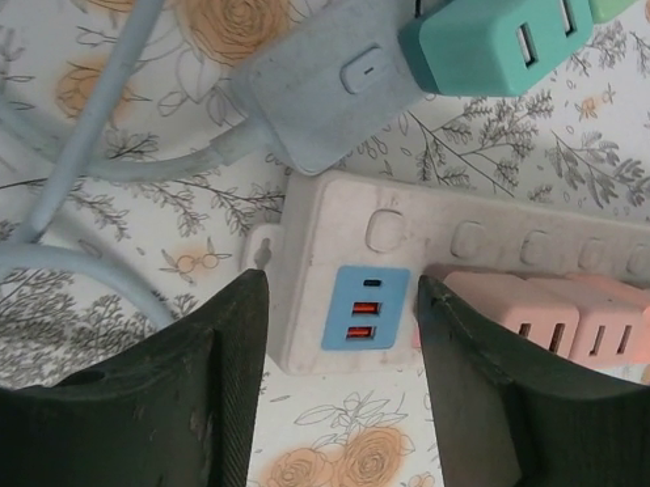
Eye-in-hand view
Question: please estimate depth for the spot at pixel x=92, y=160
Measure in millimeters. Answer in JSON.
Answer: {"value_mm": 163}

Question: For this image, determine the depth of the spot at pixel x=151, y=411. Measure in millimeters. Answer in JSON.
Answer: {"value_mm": 65}

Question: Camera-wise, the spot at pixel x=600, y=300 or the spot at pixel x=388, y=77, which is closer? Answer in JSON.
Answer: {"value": "spot at pixel x=388, y=77"}

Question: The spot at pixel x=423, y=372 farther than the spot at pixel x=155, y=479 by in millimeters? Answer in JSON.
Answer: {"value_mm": 198}

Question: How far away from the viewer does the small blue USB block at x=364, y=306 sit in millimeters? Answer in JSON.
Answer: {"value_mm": 200}

